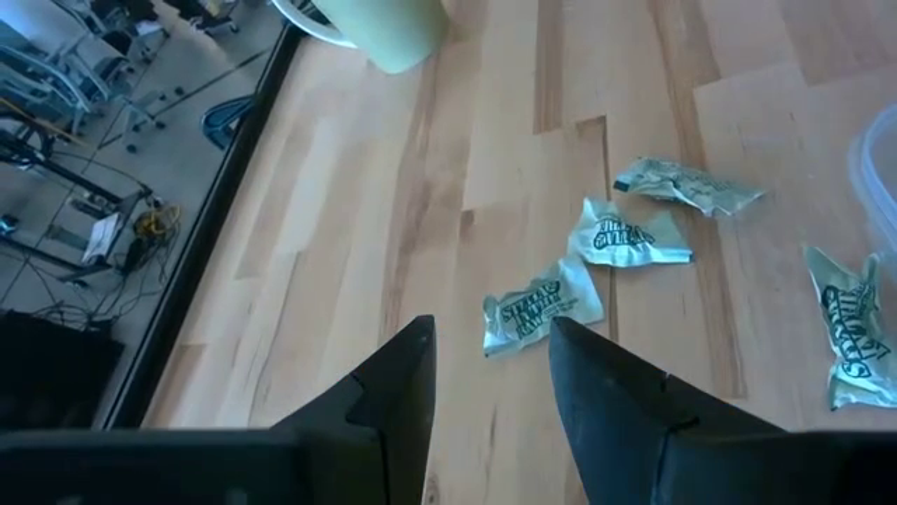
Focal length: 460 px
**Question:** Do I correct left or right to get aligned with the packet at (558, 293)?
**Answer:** right

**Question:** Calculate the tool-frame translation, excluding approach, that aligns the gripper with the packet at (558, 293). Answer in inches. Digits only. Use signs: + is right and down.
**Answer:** [1.5, 1.3]

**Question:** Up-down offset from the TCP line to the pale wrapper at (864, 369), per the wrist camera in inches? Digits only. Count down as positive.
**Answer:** 1.0

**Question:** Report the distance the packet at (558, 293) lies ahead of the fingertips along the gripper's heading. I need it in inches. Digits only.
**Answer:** 3.8

